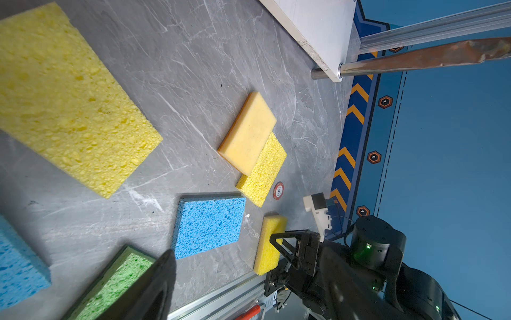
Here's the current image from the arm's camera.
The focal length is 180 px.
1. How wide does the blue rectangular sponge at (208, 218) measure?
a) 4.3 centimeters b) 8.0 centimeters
b
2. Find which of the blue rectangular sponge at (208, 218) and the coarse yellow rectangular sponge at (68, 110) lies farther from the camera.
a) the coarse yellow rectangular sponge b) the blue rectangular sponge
b
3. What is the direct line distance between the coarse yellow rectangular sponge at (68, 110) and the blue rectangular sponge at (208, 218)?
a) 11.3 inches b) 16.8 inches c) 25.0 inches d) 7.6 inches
d
